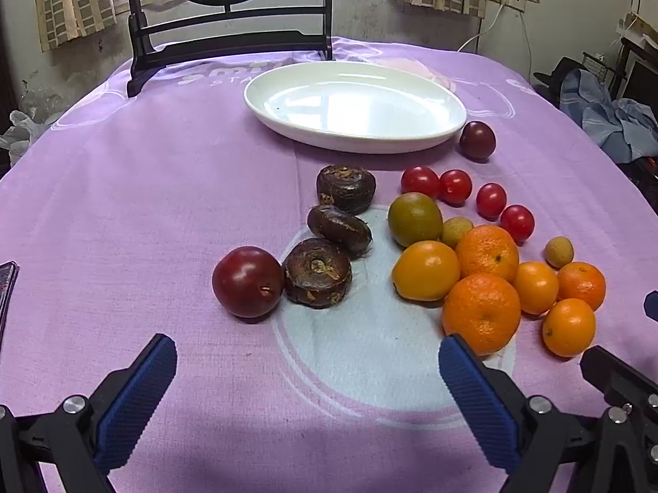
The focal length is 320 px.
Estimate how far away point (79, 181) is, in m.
0.273
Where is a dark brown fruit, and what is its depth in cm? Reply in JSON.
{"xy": [318, 270], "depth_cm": 18.4}
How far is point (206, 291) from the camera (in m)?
0.195
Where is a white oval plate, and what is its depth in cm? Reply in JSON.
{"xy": [365, 108], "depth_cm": 35.7}
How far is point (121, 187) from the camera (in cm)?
26.5
